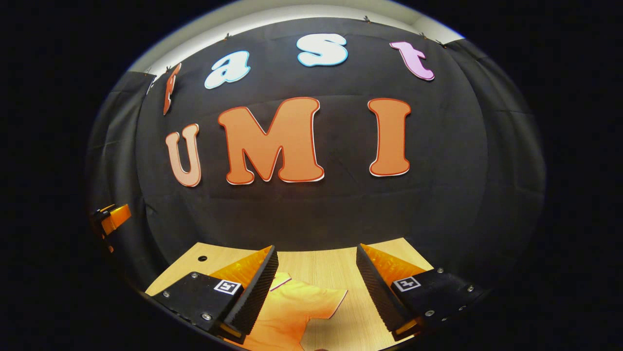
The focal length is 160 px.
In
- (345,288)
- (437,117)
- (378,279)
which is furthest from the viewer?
(437,117)

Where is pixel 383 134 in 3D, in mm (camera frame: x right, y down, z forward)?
(233, -169, 457)

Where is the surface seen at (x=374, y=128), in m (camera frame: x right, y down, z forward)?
(0.202, -0.187, 0.456)

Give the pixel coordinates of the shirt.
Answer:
(292,309)

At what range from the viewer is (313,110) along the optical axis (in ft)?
1.45

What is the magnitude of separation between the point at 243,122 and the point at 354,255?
70.2cm

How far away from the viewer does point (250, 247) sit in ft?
2.06

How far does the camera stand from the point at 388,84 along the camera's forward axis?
0.41 m

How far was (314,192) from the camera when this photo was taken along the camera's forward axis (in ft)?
1.75

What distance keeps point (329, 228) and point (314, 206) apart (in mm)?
129

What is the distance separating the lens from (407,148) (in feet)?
1.54

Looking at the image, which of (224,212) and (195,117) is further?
(224,212)

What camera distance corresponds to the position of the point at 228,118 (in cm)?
44.8

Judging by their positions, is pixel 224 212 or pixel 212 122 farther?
pixel 224 212

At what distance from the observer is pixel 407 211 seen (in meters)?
0.55

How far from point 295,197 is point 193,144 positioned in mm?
463

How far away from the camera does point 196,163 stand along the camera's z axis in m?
0.49

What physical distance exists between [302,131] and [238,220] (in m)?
0.47
